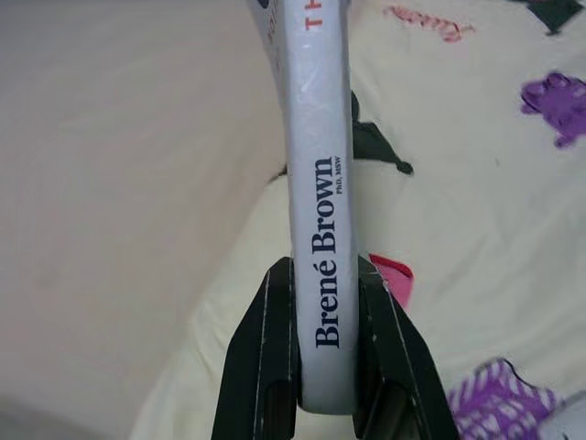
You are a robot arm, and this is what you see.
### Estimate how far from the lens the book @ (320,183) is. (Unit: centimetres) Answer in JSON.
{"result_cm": 7.0}

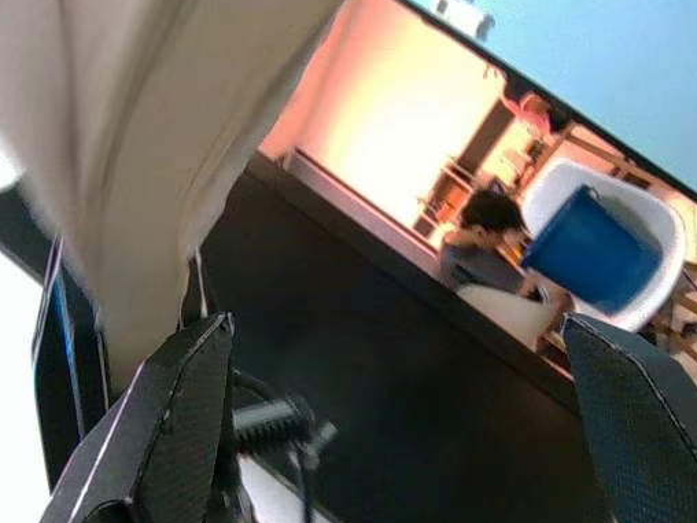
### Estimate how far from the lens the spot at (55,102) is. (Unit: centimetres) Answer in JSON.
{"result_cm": 7.8}

